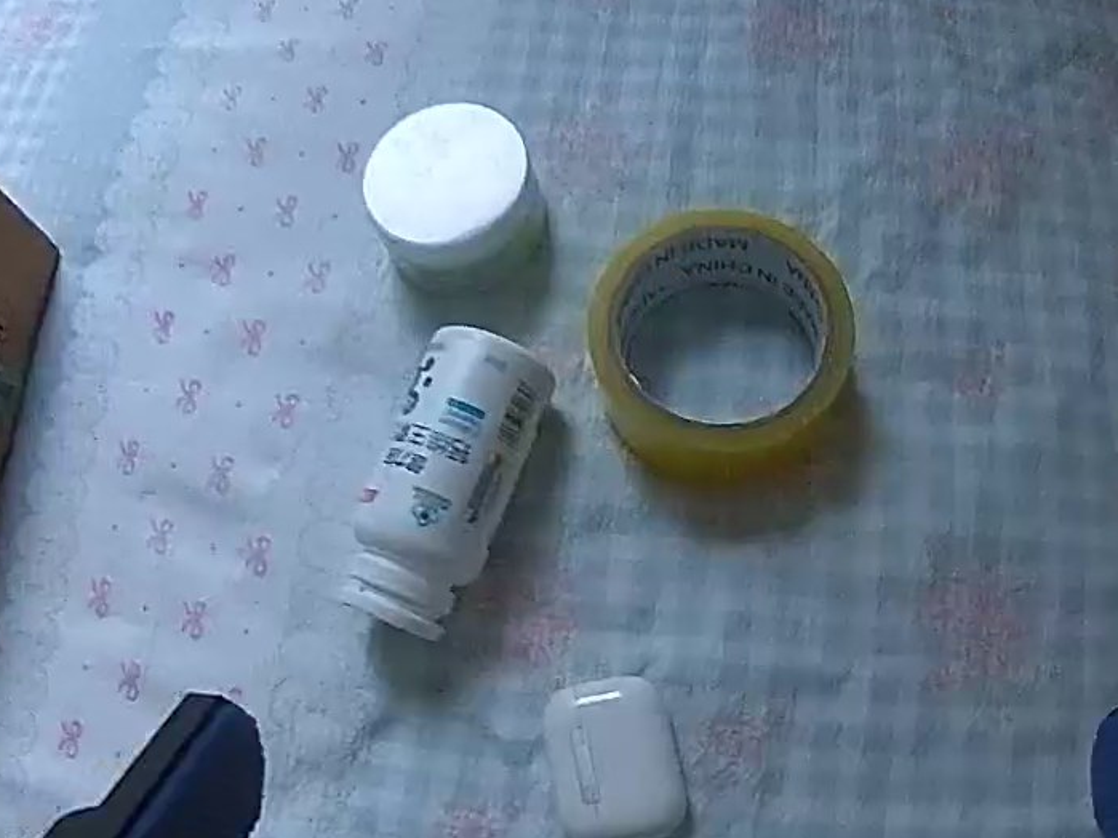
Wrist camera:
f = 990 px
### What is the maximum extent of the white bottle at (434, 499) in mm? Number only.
104

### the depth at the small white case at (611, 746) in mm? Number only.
315

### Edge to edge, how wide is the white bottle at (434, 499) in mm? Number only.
47

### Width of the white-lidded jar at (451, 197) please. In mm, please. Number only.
65

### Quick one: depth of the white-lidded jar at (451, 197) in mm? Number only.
362

